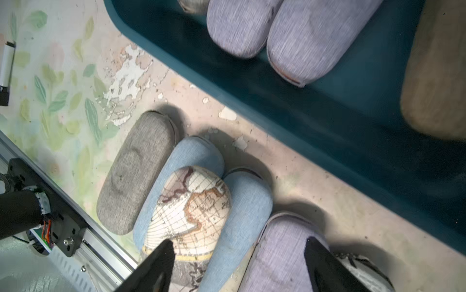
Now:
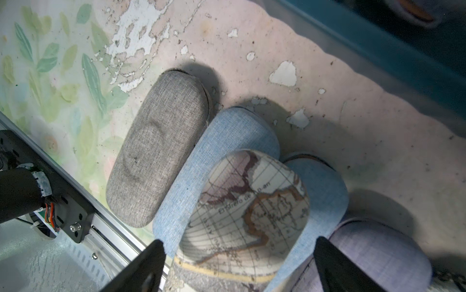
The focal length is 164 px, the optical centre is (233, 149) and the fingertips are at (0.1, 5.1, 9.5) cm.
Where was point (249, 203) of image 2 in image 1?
[187, 199]
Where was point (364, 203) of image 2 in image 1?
[289, 203]
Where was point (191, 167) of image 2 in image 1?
[160, 181]
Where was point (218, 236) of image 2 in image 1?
[169, 225]
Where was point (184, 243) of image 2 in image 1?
[148, 234]
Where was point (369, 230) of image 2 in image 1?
[285, 221]
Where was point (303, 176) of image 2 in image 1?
[236, 183]
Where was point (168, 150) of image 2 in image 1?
[144, 169]
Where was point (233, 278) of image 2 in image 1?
[183, 259]
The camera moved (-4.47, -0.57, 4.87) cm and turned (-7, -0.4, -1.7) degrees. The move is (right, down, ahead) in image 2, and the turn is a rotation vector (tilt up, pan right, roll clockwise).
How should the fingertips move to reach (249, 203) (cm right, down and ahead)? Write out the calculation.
In image 1: (187, 199)
Lens distortion: small
Corrected for the turn = (187, 199) rotated by (7, 0.4, 1.7) degrees = (188, 176)
Disparity in x = 188 − 249 = -61 px
Pixels from centre = 188 − 233 = -45 px
Depth = (focal length × move right − pixels from centre × move ahead) ÷ disparity = (164 × (-4.47) − (-45) × 4.87) ÷ (-61) = (-733.08 − (-219.15)) ÷ (-61) = -513.93 ÷ (-61) = 8.4 cm
Right of the camera ≈ 0.8 cm
Down from the camera ≈ 2.6 cm
Offset = (right, down, depth) − fingertips = (0.8, 2.6, 8.4) − (0.1, 5.1, 9.5) = (0.7, -2.5, -1.1) cm
If I closed now, would that point be between the fingertips? no
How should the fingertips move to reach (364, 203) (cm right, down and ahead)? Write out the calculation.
In image 1: (289, 203)
Lens distortion: small
Corrected for the turn = (289, 203) rotated by (7, 0.4, 1.7) degrees = (287, 183)
Disparity in x = 287 − 364 = -77 px
Pixels from centre = 287 − 233 = 54 px
Depth = (focal length × move right − pixels from centre × move ahead) ÷ disparity = (164 × (-4.47) − 54 × 4.87) ÷ (-77) = (-733.08 − 262.98) ÷ (-77) = -996.06 ÷ (-77) = 12.9 cm
Right of the camera ≈ 10.3 cm
Down from the camera ≈ 3.9 cm
Offset = (right, down, depth) − fingertips = (10.3, 3.9, 12.9) − (0.1, 5.1, 9.5) = (10.2, -1.2, 3.4) cm
If I closed now, would that point be between the fingertips? no
